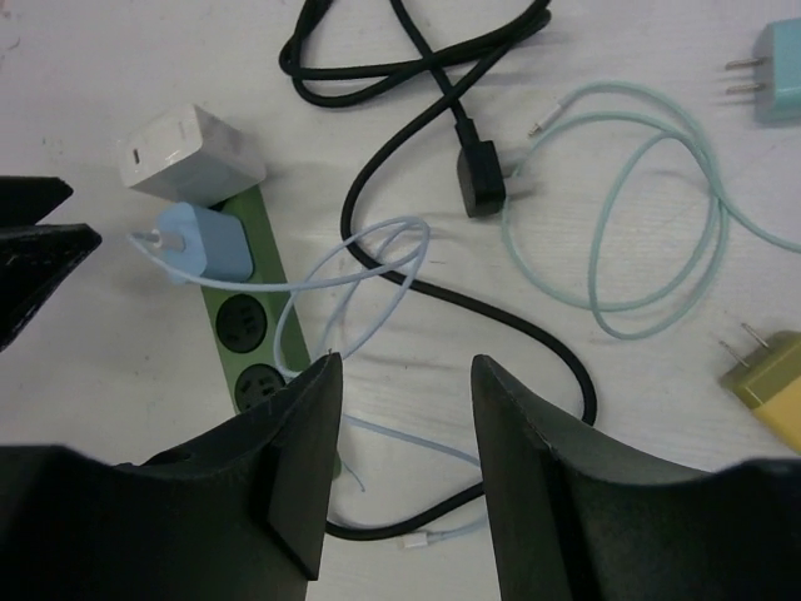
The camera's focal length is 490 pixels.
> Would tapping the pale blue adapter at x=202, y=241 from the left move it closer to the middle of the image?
yes
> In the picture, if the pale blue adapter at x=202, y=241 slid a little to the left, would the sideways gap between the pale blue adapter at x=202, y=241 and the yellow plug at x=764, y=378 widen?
yes
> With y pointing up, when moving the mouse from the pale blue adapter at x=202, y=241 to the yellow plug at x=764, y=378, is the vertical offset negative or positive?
negative
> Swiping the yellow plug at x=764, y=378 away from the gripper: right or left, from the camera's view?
right
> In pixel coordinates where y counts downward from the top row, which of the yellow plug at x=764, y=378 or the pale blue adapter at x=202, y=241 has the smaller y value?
the pale blue adapter
